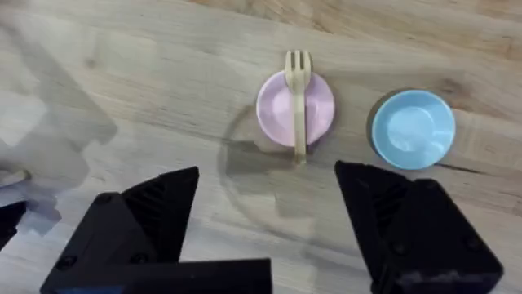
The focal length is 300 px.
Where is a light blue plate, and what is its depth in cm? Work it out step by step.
Location: (413, 119)
Endpoints: (372, 129), (454, 129)
Size in the image = 454 - 372 = 82 px
Actual size ≈ 7.8 cm
Distance = focal length * actual size / size in the image = 300 * 7.8 / 82 = 28.5 cm
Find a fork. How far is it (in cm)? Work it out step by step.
Location: (298, 65)
Endpoints: (298, 50), (298, 163)
Size in the image = 163 - 50 = 113 px
Actual size ≈ 11.7 cm
Distance = focal length * actual size / size in the image = 300 * 11.7 / 113 = 31.1 cm
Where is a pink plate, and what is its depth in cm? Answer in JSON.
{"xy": [274, 110], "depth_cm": 31.0}
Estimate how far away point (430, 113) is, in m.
0.29
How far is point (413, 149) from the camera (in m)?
0.30
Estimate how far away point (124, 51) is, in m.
0.32
